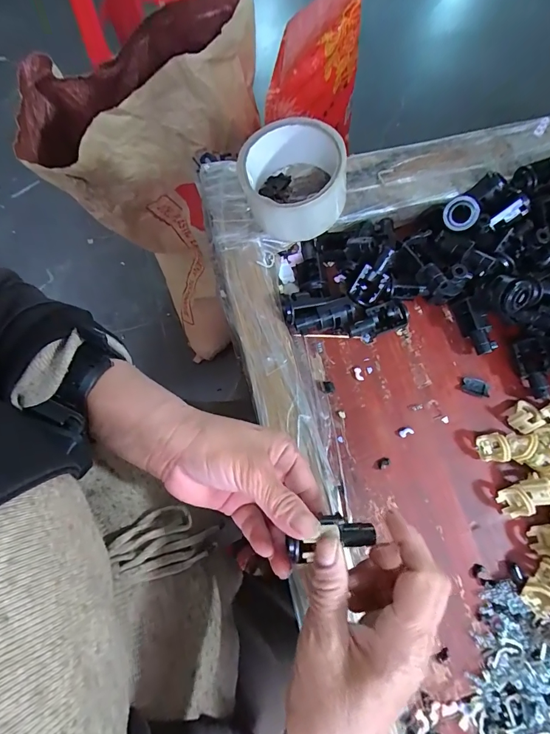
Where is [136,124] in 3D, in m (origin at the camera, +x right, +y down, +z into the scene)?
(-0.190, -0.333, 0.506)

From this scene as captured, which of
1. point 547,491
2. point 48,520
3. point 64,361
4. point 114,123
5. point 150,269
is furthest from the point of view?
point 150,269

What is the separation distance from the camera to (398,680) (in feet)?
0.57

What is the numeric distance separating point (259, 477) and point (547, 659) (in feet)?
0.83

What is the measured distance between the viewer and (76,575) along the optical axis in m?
0.16

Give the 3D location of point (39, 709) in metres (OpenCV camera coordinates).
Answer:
(-0.079, 0.115, 0.129)

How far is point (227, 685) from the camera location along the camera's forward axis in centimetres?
32.3

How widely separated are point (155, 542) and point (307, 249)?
10.59 inches

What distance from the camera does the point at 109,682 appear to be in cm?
16.2

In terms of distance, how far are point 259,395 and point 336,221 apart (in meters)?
0.17

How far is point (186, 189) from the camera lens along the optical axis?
0.72 metres

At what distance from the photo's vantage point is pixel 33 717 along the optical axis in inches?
4.98

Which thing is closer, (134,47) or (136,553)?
(136,553)

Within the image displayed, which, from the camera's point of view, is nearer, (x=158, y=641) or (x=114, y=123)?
(x=158, y=641)

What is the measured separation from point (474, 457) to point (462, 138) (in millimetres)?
302

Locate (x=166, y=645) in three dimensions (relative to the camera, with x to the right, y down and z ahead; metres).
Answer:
(-0.070, 0.181, 0.248)

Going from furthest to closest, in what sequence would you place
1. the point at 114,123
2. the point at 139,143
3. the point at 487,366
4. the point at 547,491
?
the point at 139,143
the point at 114,123
the point at 487,366
the point at 547,491

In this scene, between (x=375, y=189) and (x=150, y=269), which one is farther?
(x=150, y=269)

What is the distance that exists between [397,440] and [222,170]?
0.988ft

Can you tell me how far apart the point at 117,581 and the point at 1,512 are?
125 millimetres

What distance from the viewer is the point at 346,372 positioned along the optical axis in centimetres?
33.0

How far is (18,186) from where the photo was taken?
1245 millimetres

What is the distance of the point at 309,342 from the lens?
1.103 ft
